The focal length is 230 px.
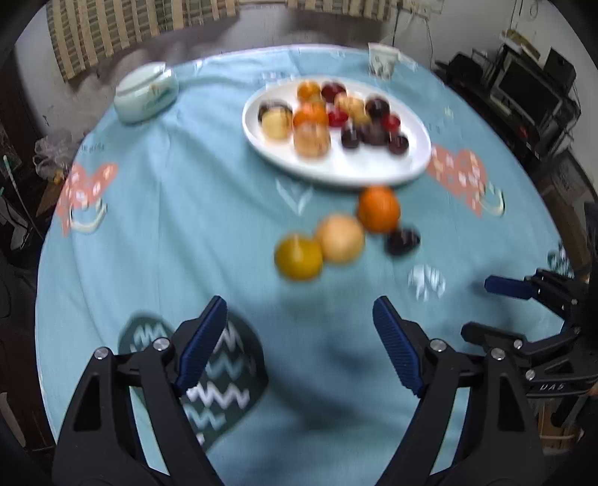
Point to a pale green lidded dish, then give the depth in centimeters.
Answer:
(146, 94), 26.8 centimeters

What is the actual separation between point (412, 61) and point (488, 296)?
698 mm

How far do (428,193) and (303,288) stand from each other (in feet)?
0.642

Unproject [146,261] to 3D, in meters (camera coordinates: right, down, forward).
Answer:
(-0.153, 0.024, 0.193)

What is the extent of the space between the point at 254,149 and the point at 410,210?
0.199 meters

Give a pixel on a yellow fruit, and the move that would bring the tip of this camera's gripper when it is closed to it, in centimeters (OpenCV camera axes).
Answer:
[298, 256], offset (0.0, -2.0, 4.5)

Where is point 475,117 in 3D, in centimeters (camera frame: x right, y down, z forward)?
(40.0, -27.2, 35.3)

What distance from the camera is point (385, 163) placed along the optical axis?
26.2 cm

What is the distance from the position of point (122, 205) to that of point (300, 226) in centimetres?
22.3

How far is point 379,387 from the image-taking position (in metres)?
0.152

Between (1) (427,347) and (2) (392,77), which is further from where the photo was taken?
(2) (392,77)

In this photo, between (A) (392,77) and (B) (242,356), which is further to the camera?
(A) (392,77)

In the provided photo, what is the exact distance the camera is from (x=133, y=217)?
215 millimetres

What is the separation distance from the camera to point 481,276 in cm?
20.4

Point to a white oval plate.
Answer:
(336,168)

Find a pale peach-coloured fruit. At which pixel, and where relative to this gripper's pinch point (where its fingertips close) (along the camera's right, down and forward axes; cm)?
(340, 237), offset (3.4, -3.4, 5.7)

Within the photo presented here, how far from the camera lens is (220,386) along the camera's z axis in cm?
14.9

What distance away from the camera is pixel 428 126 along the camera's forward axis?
0.324m

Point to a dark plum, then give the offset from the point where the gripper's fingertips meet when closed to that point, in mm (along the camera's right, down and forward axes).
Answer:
(402, 241), offset (92, -31, 60)

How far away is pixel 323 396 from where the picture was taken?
14.9 cm

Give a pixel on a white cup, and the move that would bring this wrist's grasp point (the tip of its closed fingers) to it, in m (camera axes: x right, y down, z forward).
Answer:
[381, 60], offset (0.176, -0.412, 0.228)

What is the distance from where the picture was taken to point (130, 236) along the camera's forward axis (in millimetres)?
203

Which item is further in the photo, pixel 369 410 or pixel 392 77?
pixel 392 77
